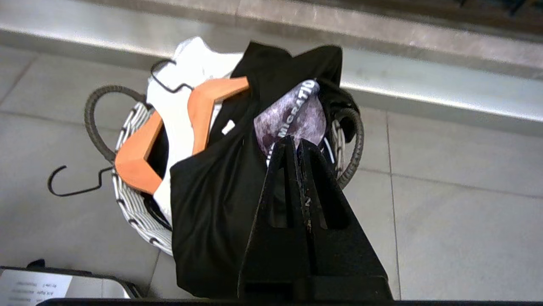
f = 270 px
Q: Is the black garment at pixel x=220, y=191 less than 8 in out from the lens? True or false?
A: False
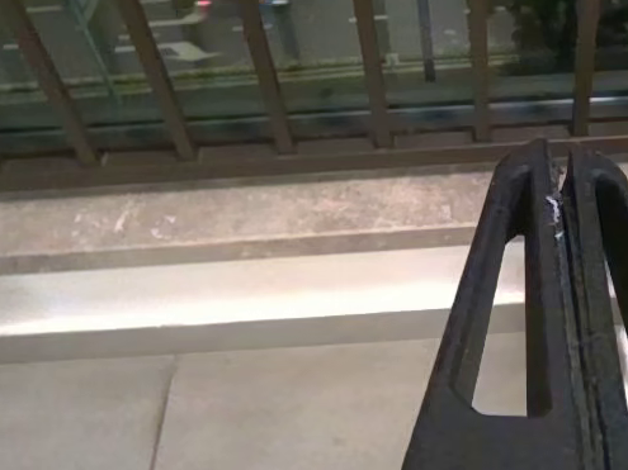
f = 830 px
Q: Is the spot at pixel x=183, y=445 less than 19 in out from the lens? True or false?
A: False
